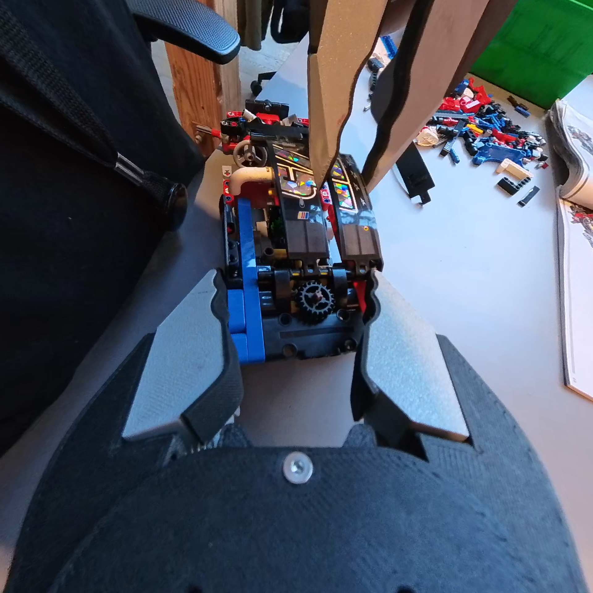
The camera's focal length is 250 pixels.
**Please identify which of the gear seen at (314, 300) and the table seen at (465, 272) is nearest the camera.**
The gear.

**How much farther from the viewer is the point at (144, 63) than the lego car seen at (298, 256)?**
2.9 cm.

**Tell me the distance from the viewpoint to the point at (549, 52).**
36.4 cm.

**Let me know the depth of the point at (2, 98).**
7.7 cm.

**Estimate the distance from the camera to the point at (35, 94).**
8.6 cm.

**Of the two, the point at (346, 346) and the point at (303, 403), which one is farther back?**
The point at (303, 403).

